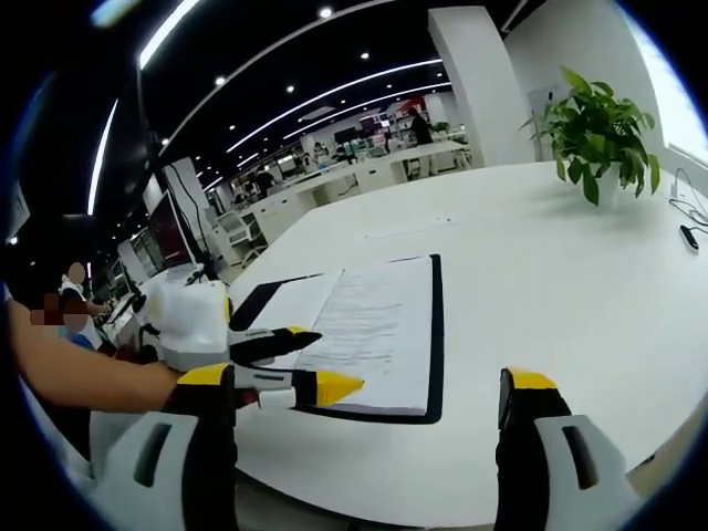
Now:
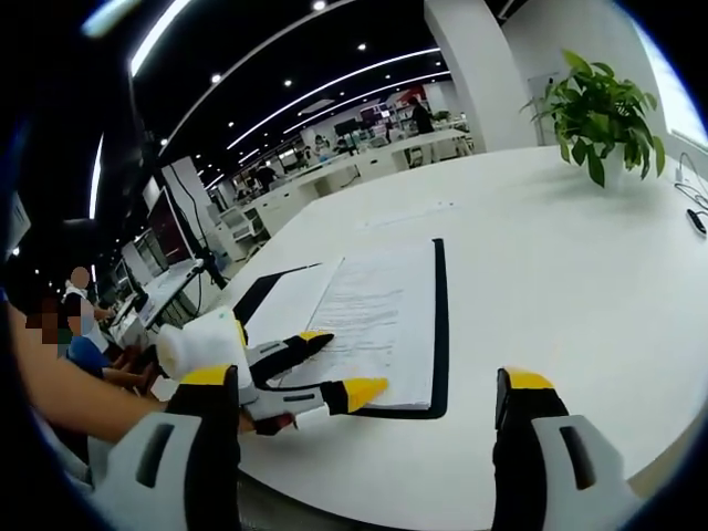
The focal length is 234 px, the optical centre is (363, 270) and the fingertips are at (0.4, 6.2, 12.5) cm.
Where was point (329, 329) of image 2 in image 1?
[328, 335]
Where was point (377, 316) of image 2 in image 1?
[377, 328]
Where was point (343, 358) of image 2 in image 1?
[343, 366]
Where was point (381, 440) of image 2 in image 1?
[380, 443]
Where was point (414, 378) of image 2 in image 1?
[411, 386]
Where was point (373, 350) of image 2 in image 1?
[372, 359]
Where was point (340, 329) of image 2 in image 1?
[340, 337]
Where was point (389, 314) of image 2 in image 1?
[389, 327]
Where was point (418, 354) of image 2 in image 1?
[415, 364]
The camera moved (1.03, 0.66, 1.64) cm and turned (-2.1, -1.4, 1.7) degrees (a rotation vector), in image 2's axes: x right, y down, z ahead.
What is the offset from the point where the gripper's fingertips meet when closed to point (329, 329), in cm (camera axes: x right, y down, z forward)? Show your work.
Same point in image 1: (328, 335)
Lens distortion: small
Without the rotation = (328, 335) rotated by (2.1, 1.4, -1.7) degrees = (336, 327)
Shift in x = 336 − 329 = 7 px, too small to triangulate
Depth ≈ 31.6 cm
Right of the camera ≈ -4.8 cm
Down from the camera ≈ 8.1 cm
Offset = (right, down, depth) − fingertips = (-4.8, 8.1, 31.6) − (0.4, 6.2, 12.5) = (-5.2, 1.9, 19.1) cm
Between the fingers? no
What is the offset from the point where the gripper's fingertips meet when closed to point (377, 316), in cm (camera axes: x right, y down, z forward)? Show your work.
Same point in image 1: (377, 328)
Lens distortion: small
Without the rotation = (377, 328) rotated by (2.1, 1.4, -1.7) degrees = (384, 319)
Shift in x = 384 − 377 = 7 px, too small to triangulate
Depth ≈ 30.0 cm
Right of the camera = (x − centre x) × depth / focal length = (377 − 363) × 30.0 / 234 = 1.8 cm
Down from the camera = (y − centre y) × depth / focal length = (316 − 270) × 30.0 / 234 = 5.9 cm
Offset = (right, down, depth) − fingertips = (1.8, 5.9, 30.0) − (0.4, 6.2, 12.5) = (1.4, -0.3, 17.5) cm
Between the fingers? no
